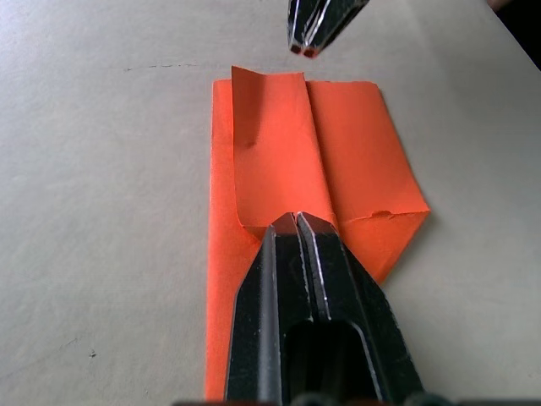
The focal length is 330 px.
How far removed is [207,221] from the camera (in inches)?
4.21

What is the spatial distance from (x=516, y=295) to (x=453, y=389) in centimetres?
3.6

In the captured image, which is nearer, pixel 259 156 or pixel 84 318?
pixel 84 318

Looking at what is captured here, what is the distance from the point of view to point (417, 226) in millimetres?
109

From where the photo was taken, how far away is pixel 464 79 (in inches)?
6.10

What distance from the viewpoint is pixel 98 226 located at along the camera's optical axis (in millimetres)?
106

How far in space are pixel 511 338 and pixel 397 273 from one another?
1.34 inches

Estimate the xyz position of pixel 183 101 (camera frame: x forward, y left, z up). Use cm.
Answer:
(14.0, 3.7, 4.3)

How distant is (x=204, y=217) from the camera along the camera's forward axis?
0.353 ft

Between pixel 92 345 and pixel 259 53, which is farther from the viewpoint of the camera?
pixel 259 53

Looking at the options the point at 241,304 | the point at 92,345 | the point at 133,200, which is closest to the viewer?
the point at 241,304

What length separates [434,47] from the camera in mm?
167

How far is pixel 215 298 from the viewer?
9.4cm

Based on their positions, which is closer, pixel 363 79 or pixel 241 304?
pixel 241 304

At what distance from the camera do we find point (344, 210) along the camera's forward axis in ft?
0.365

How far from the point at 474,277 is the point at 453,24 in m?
0.150

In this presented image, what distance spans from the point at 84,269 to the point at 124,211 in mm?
22

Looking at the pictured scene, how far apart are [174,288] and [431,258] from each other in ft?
0.259

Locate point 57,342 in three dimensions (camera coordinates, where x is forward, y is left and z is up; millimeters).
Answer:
(87, 57, -37)

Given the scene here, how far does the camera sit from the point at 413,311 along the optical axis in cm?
9.4

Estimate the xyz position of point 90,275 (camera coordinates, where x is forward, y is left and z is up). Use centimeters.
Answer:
(9.7, 5.3, -2.2)

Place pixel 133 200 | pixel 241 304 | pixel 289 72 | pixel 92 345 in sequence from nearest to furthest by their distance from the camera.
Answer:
pixel 241 304 < pixel 92 345 < pixel 133 200 < pixel 289 72
